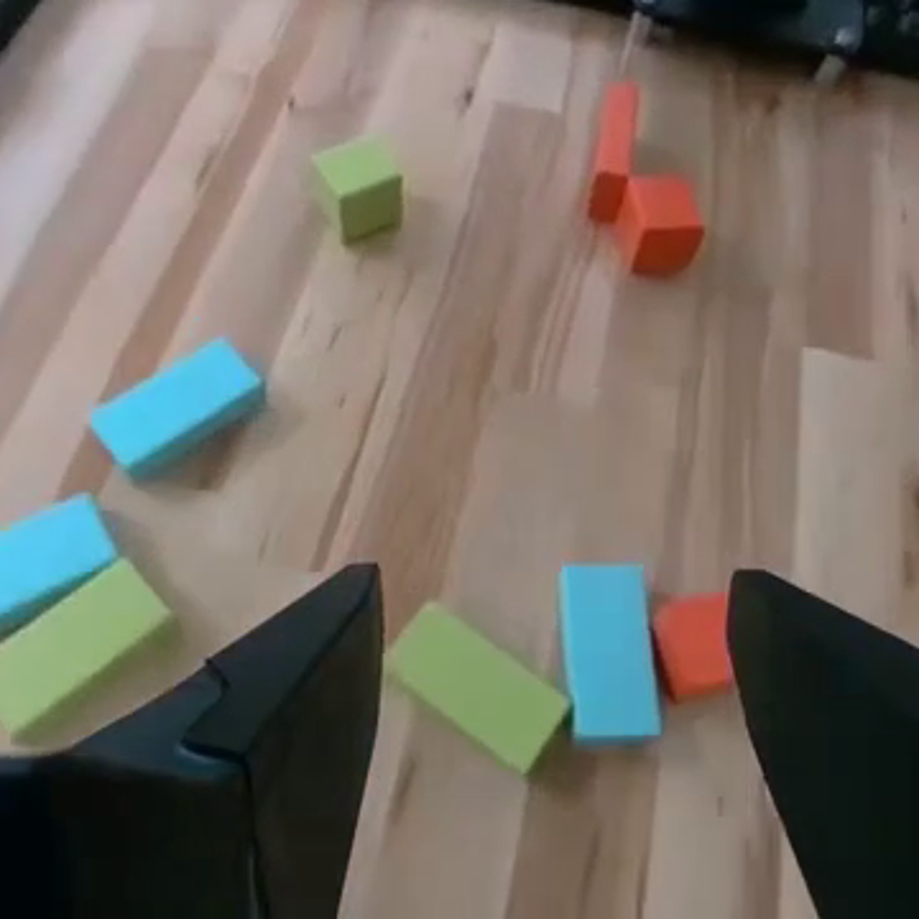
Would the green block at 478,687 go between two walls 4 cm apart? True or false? True
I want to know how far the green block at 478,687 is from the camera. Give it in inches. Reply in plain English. In camera coordinates, the green block at 478,687 has a depth of 11.0 in.
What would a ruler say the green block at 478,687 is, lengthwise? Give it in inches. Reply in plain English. The longest side of the green block at 478,687 is approximately 2.4 in.
